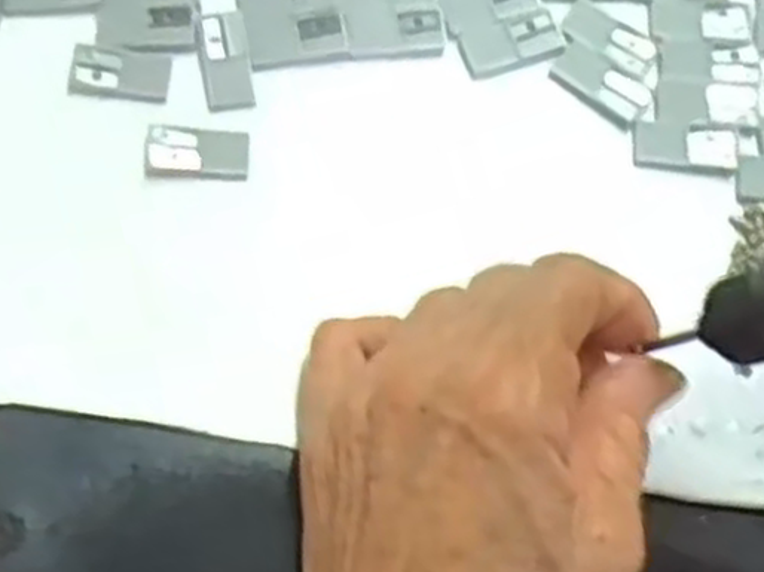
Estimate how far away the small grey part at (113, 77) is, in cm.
30.8
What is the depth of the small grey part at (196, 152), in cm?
30.2
